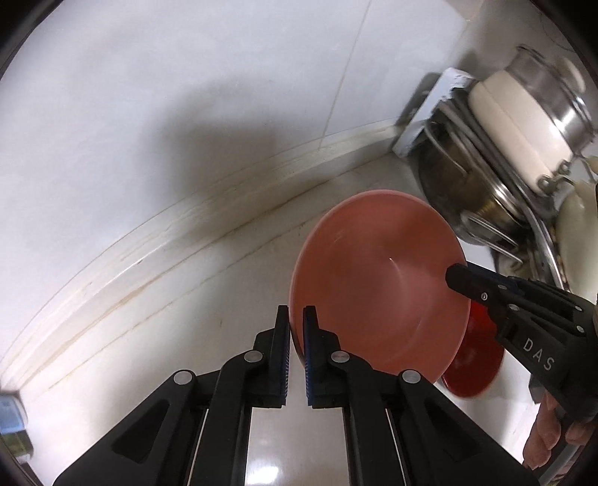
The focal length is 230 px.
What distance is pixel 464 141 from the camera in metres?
0.182

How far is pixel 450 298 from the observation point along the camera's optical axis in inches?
5.44

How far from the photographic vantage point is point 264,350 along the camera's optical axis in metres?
0.084

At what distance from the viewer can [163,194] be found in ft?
0.452

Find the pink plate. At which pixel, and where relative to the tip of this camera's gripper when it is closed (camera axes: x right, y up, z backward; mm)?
(378, 284), offset (59, 13, -26)

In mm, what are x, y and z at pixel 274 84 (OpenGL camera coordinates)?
(-13, 106, -115)

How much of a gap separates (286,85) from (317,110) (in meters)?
0.047

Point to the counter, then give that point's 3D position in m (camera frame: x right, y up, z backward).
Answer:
(209, 299), at (-0.078, -0.041, -0.195)

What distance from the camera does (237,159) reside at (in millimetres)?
160

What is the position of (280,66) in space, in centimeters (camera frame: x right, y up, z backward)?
(-0.9, 11.2, -10.4)

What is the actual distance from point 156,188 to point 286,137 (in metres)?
0.109

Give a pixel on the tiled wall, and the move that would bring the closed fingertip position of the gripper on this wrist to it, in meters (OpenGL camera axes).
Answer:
(187, 94), offset (-0.056, 0.117, 0.043)

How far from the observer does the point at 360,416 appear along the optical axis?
0.050 meters

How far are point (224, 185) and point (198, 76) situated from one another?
100mm

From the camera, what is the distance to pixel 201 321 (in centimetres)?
18.7

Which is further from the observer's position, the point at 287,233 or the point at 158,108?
the point at 287,233

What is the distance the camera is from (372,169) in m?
0.278

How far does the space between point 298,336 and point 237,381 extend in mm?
48

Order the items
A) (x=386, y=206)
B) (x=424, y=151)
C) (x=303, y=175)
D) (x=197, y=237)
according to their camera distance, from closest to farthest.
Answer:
(x=386, y=206) → (x=197, y=237) → (x=303, y=175) → (x=424, y=151)

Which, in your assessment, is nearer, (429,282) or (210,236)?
(429,282)
